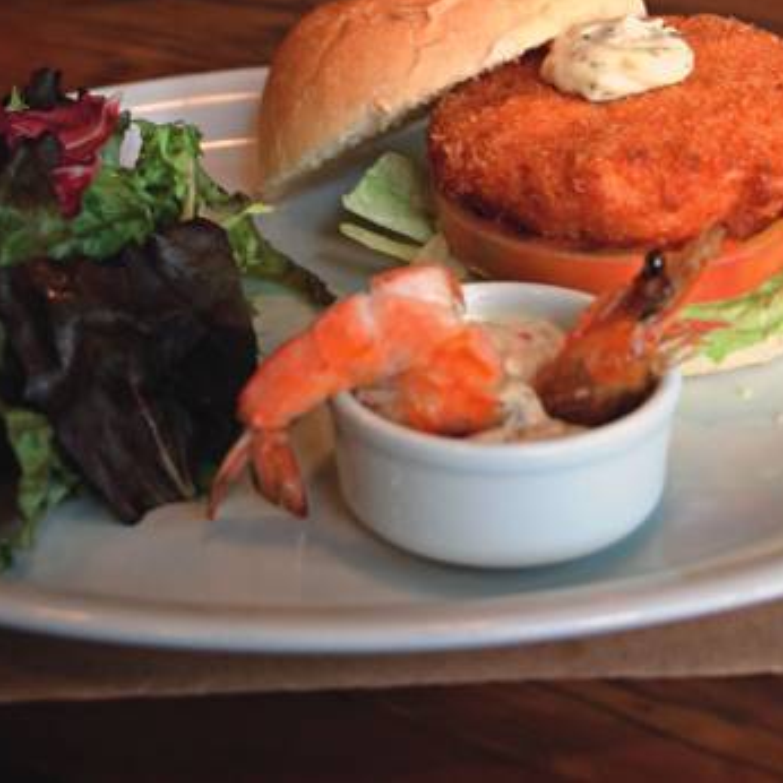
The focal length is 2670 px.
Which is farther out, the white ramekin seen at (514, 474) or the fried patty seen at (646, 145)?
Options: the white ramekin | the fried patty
the fried patty
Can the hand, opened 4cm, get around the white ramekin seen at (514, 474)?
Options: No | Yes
No
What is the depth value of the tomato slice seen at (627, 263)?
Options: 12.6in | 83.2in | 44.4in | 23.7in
23.7in
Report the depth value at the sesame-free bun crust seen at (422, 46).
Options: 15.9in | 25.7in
25.7in
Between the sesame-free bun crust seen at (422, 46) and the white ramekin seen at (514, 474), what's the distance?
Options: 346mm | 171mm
171mm
